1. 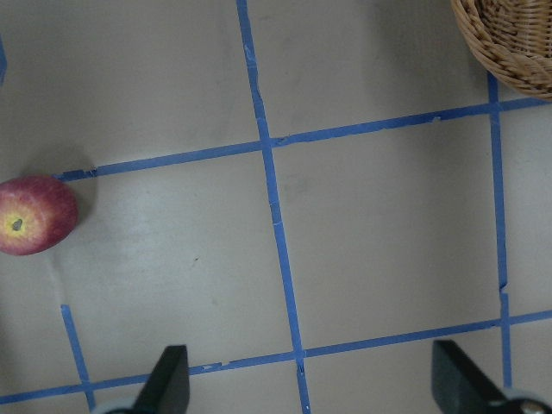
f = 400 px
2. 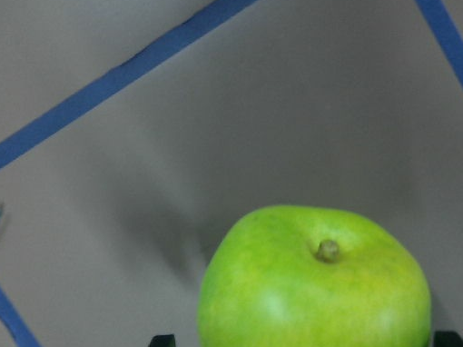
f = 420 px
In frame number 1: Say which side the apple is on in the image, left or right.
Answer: left
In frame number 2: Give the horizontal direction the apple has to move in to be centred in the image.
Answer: left
